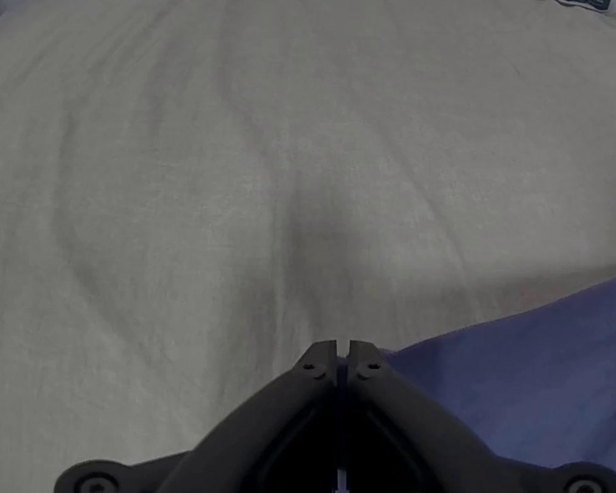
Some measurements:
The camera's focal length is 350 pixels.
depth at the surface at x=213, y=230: 0.26 m
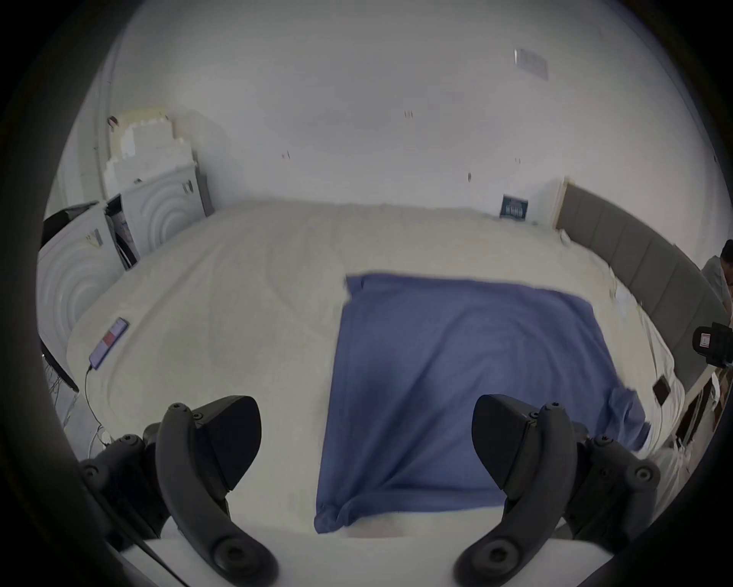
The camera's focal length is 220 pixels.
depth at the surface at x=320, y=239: 0.64 m
